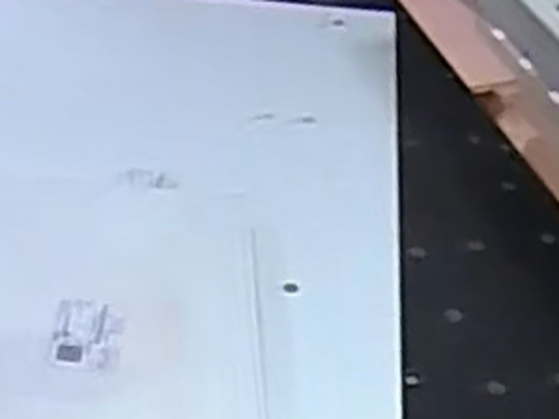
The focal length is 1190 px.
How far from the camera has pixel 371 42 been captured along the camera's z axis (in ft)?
3.623

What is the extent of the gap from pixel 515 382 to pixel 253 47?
51.5cm

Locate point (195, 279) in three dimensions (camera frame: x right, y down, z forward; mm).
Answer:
(-56, 46, 794)

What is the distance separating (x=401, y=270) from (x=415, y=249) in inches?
1.02

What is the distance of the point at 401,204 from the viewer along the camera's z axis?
0.916 metres

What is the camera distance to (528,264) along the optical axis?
2.793 feet

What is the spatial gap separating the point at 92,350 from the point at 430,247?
282 mm

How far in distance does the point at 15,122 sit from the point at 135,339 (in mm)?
269

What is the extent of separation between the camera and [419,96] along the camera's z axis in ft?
3.399

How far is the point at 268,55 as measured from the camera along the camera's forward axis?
1.163 meters

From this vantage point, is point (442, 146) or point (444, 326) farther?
point (442, 146)

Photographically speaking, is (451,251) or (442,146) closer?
(451,251)

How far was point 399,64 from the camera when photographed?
106.6 cm

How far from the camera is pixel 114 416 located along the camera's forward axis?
0.647 m

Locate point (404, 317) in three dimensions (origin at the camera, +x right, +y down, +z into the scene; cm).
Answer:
(8.2, 7.0, 78.6)

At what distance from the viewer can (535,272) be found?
844mm

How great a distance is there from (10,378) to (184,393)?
0.316 ft

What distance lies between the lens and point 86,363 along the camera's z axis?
67.1cm

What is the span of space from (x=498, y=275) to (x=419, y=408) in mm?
151

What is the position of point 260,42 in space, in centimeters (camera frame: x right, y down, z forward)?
(-1.8, -16.3, 116.0)
